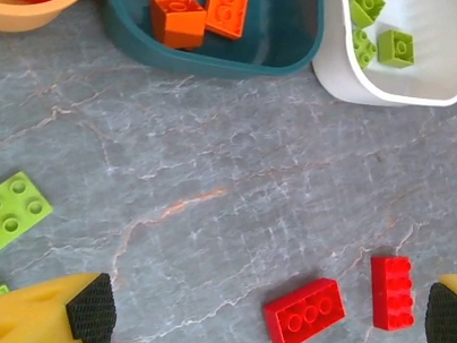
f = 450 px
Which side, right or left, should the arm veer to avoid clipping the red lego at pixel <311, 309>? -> left
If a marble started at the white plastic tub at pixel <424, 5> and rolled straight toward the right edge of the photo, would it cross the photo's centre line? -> no
